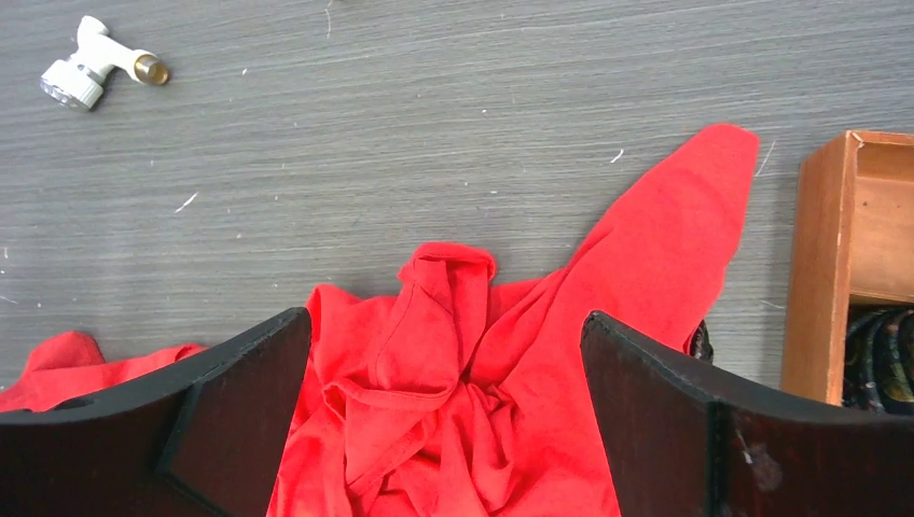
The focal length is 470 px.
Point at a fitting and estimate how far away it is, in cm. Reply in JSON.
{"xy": [74, 75], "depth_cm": 40.7}
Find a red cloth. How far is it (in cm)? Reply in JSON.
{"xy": [442, 430], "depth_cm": 26.3}
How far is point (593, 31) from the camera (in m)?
0.34
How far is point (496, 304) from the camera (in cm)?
31.3
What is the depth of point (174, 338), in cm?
36.5
